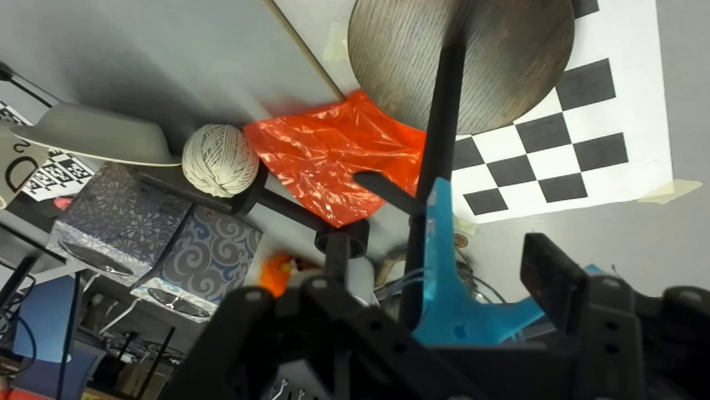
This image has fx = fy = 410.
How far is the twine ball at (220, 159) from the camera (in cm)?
41.0
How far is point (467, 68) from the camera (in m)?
0.317
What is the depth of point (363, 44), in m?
0.323
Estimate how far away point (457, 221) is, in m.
0.496
